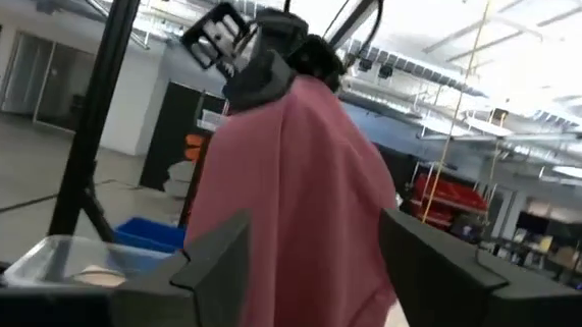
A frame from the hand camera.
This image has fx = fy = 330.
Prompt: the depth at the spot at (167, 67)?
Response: Approximately 5.08 meters.

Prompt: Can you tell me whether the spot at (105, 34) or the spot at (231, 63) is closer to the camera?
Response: The spot at (231, 63).

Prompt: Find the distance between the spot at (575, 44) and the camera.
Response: Approximately 3.18 meters.

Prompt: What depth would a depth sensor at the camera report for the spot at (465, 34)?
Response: Approximately 3.49 meters.

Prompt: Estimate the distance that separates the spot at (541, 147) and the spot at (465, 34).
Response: Approximately 2.36 meters.

